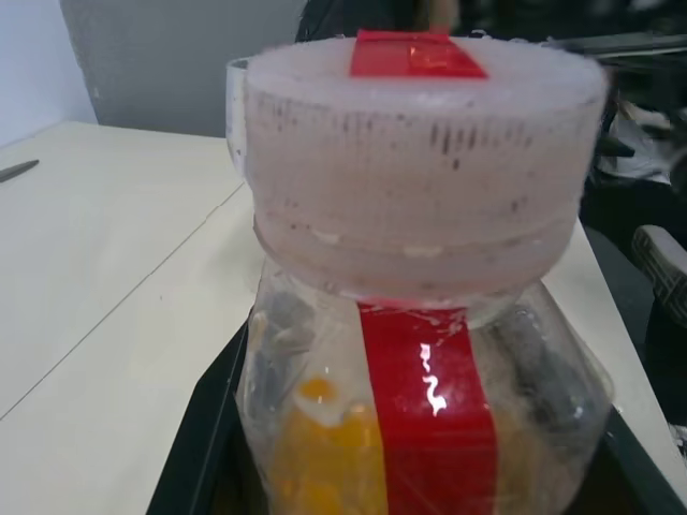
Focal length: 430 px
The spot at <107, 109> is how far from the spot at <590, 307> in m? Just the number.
0.836

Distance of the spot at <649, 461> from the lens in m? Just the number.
0.061

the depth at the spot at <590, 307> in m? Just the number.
0.397

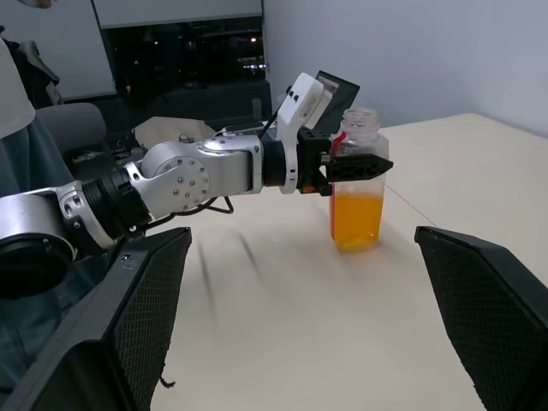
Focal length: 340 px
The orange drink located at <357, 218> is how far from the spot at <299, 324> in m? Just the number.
0.139

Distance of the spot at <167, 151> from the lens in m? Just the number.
0.300

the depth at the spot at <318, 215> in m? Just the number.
0.485

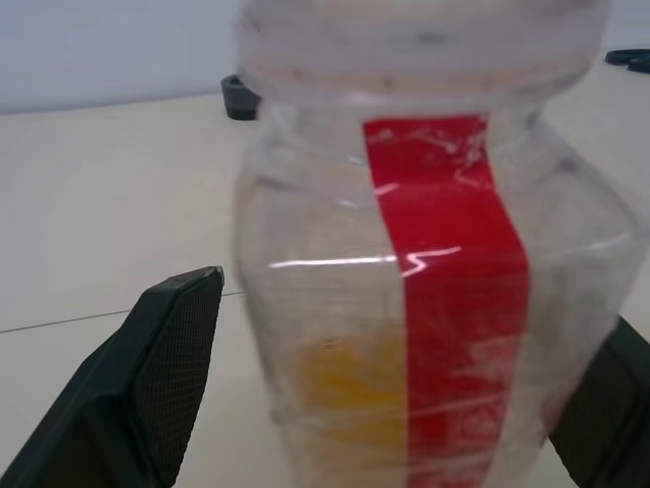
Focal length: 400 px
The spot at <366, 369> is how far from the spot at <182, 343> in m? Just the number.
0.037

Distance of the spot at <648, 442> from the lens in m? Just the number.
0.061

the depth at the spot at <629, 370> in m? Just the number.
0.063

